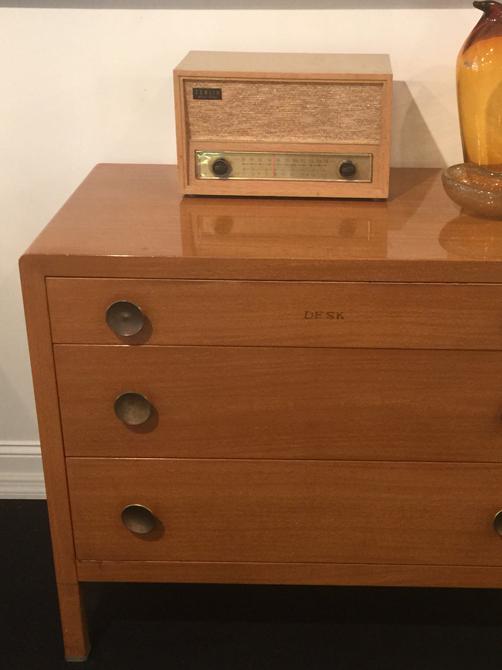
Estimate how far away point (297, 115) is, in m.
1.49
